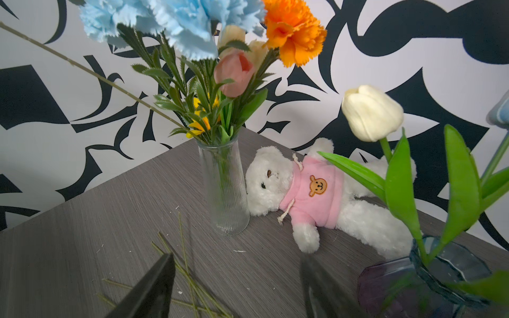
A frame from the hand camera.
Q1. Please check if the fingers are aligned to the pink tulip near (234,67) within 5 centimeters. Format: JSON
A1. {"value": false}

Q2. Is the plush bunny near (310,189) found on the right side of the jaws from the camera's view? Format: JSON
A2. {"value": true}

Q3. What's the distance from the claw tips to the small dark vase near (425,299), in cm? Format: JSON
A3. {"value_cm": 20.7}

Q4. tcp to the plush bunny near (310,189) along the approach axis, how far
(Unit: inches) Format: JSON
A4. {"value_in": 8.6}

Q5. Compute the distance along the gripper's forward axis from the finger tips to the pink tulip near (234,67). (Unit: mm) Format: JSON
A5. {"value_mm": 116}

